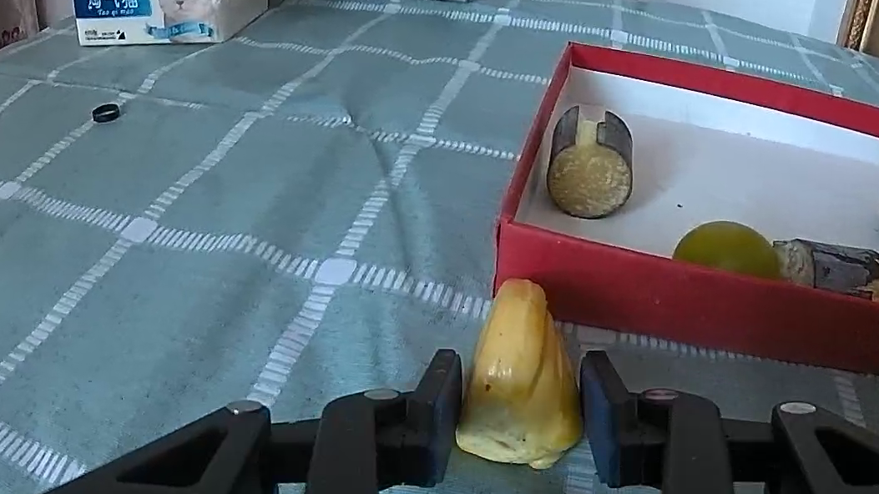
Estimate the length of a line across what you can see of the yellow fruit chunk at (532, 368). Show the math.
True span ≈ 3.9 cm
Edges: (512, 462), (546, 304)
Span in the image = √((546 − 512)² + (462 − 304)²) = 162 px
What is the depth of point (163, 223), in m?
0.22
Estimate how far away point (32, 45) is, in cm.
36.9
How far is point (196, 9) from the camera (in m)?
0.36
